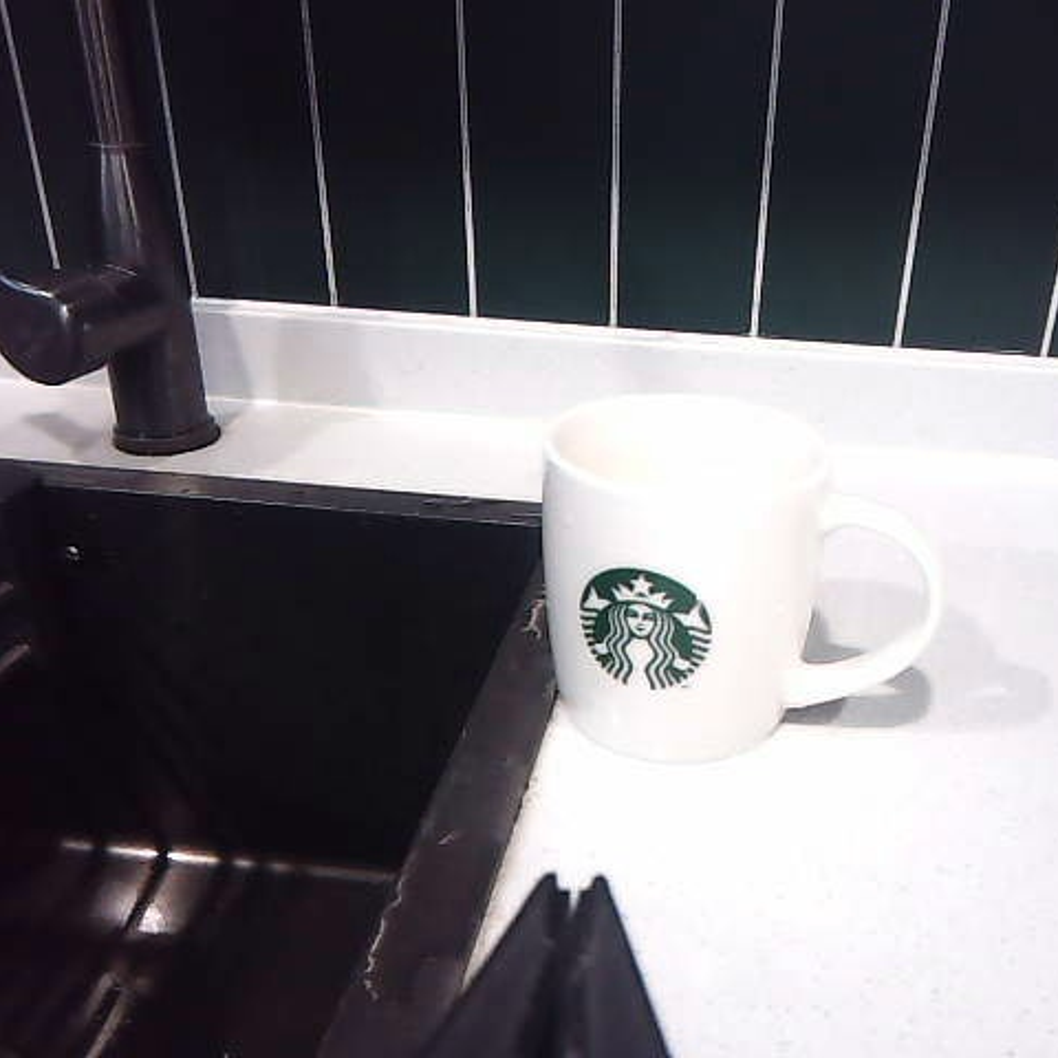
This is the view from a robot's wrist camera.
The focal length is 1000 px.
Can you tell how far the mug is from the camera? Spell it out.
two hundred seventy-three millimetres
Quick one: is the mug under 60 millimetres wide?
no
